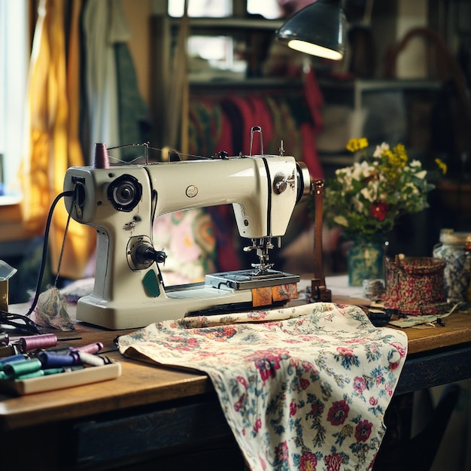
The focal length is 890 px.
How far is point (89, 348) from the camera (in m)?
1.90
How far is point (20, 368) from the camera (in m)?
1.68
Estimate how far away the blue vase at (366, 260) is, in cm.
278.7
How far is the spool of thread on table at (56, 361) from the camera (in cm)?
173.5
